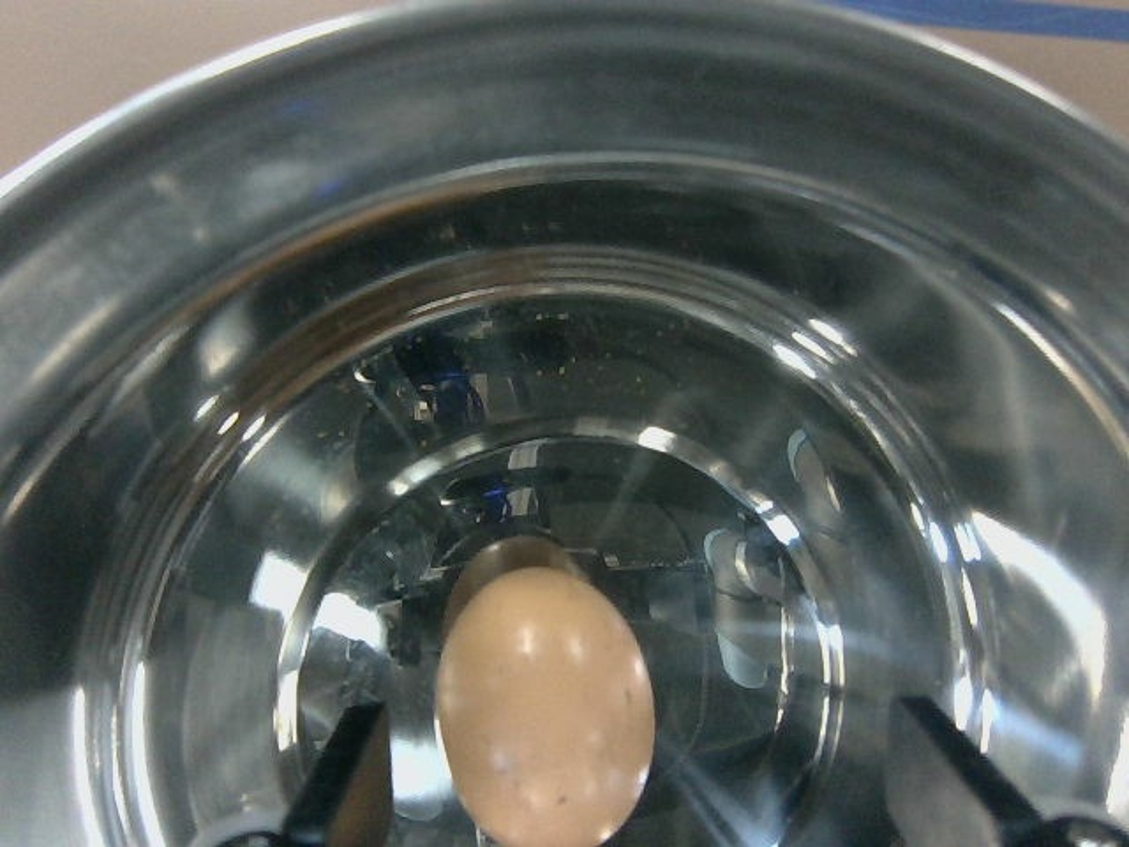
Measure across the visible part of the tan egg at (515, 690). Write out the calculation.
Real span ~ 4.2 cm
Opposite edges: (436, 690), (653, 690)
Apparent span = 653 - 436 = 217 px
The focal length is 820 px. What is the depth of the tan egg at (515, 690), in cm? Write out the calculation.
Distance = focal length * real span / apparent span = 820 * 4.2 / 217 = 15.9 cm
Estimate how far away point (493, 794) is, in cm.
14.9
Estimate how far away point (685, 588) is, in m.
0.20
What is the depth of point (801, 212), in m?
0.13
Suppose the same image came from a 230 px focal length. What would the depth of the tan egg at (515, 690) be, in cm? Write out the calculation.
Distance = focal length * real span / apparent span = 230 * 4.2 / 217 = 4.5 cm
